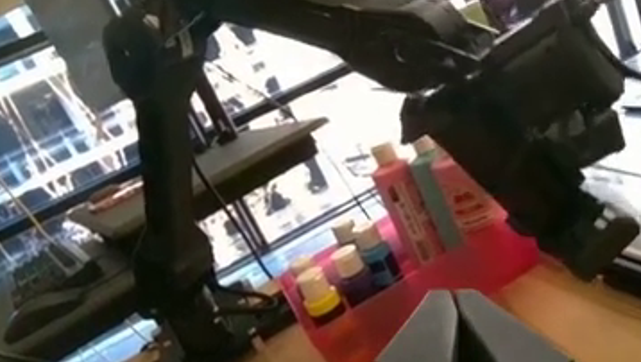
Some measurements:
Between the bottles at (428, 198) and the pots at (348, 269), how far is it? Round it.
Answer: 0.12 metres
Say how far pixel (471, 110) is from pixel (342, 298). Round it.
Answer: 0.25 metres
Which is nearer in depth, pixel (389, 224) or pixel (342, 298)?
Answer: pixel (342, 298)
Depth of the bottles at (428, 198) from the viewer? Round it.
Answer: 0.60 metres
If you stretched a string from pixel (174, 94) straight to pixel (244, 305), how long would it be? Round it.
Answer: 0.29 metres
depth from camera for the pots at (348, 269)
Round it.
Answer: 0.56 metres
